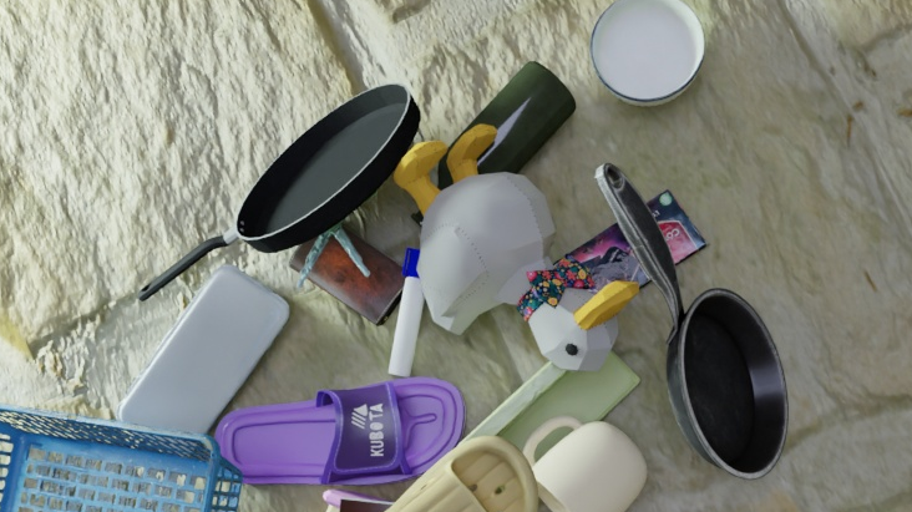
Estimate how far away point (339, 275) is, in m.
1.218
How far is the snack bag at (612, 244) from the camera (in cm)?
120.0
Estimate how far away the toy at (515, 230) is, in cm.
111.0
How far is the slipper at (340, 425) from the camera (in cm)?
117.7
